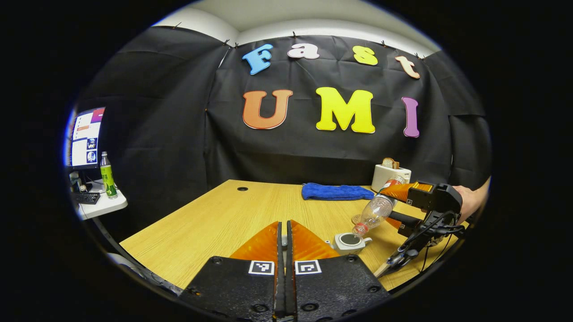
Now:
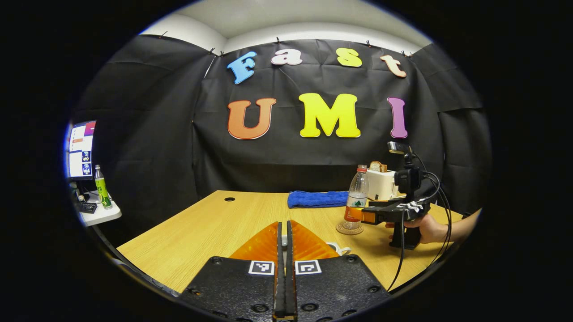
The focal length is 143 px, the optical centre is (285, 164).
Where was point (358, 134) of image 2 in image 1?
[372, 130]
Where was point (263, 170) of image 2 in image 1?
[278, 161]
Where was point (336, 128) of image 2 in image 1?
[352, 122]
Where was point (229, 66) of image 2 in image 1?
[244, 57]
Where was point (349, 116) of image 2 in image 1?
[365, 111]
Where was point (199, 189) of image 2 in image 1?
[210, 178]
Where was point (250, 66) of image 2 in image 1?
[266, 58]
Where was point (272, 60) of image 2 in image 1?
[289, 53]
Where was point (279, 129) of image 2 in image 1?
[295, 120]
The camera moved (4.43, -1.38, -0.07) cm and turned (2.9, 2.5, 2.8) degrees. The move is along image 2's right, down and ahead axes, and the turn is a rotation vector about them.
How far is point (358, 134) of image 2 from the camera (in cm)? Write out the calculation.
Same point in image 1: (372, 130)
Lens distortion: too large to triangulate
Estimated depth ≈ 70.2 cm
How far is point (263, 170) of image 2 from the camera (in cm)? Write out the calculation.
Same point in image 1: (278, 161)
Lens distortion: small
With the camera's turn undone = (278, 161) rotated by (-2.9, -2.5, -2.8) degrees = (272, 169)
Disparity in x = 272 − 263 = 9 px, too small to triangulate
Estimated depth ≈ 77.2 cm
